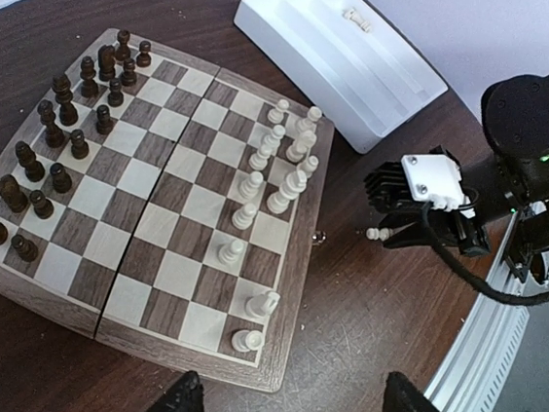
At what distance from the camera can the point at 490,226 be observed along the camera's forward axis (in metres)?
0.452

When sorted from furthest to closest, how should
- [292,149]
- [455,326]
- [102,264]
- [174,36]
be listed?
[174,36]
[455,326]
[292,149]
[102,264]

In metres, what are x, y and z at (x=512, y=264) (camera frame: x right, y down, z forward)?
(0.384, 0.091, 0.428)

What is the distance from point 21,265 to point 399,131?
1.559ft

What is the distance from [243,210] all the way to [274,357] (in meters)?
0.116

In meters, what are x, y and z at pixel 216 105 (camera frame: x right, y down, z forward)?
(-0.057, -0.098, 0.309)

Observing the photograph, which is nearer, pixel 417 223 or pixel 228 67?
pixel 417 223

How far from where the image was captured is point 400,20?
0.660m

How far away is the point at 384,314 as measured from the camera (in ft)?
1.028

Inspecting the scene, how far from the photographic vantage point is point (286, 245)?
0.910 ft

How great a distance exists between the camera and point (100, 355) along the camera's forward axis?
0.684 ft

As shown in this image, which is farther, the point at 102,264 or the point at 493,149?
the point at 102,264

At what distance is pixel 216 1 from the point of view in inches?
16.79

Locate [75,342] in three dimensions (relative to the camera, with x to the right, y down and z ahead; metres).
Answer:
(-0.154, 0.101, 0.205)

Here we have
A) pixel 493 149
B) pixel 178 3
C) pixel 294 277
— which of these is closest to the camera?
pixel 493 149

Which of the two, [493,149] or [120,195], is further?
[120,195]

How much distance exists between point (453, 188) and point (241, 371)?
8.35 inches

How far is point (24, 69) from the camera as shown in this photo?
27.2 cm

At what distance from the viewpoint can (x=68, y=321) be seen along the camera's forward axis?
0.189 metres

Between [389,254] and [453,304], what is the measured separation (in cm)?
11.6

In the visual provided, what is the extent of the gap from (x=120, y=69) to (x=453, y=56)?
67.5 centimetres

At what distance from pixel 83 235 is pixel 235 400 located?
6.88 inches

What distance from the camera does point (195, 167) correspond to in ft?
0.902
